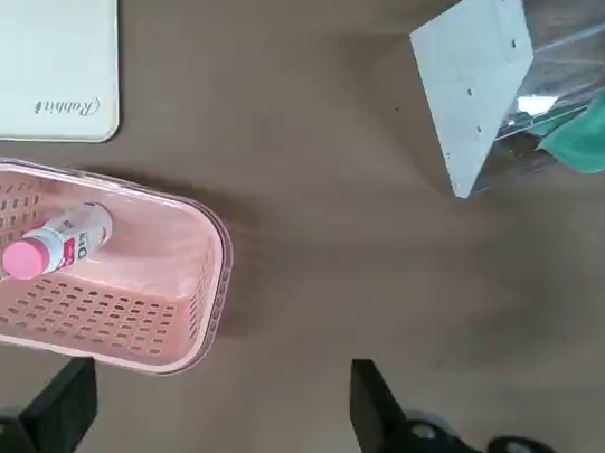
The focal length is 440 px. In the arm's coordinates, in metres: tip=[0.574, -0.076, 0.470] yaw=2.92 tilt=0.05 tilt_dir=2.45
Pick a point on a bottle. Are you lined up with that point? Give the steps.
Bottle: at (57, 243)
Going straight down, the gripper lands at: (233, 210)
Error right in the image ≈ -0.179 m
Error up in the image ≈ -0.011 m
Image right, in the arm's axes = (cos(yaw), sin(yaw)) = (cos(2.92), sin(2.92)) = (-0.976, 0.220)
Image up, in the arm's axes = (-sin(yaw), cos(yaw)) = (-0.220, -0.976)
Move = error right × image right + error up × image up = -0.179 × (-0.976, 0.220) + (-0.011) × (-0.220, -0.976) = (0.177, -0.029) m
Goal = tip + move = (0.574, -0.076) + (0.177, -0.029) = (0.751, -0.105) m
Length of the move = √(0.177² + (-0.029)²) = 0.179 m
Lined up (within 0.02 m)? 0.179 ≥ 0.02, so no
